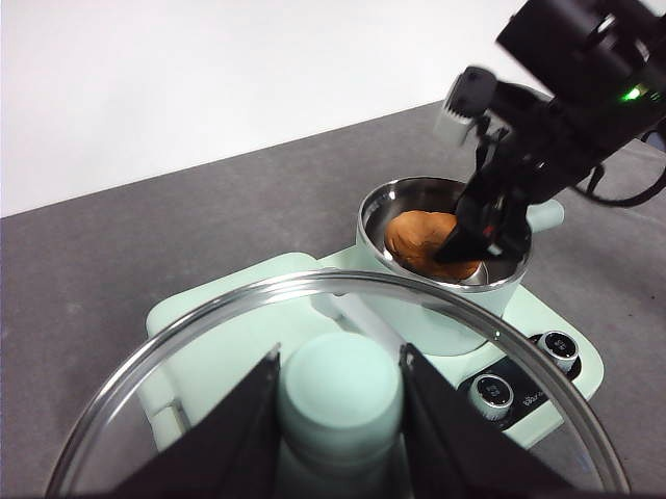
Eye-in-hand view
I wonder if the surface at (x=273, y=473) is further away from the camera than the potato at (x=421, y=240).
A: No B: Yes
A
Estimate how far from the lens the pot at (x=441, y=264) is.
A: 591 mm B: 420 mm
B
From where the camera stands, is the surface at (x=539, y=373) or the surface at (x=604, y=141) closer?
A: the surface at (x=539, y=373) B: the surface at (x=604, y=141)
A
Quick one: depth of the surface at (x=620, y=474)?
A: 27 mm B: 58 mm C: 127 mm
C
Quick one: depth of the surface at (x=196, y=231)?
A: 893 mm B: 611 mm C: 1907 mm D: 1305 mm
B
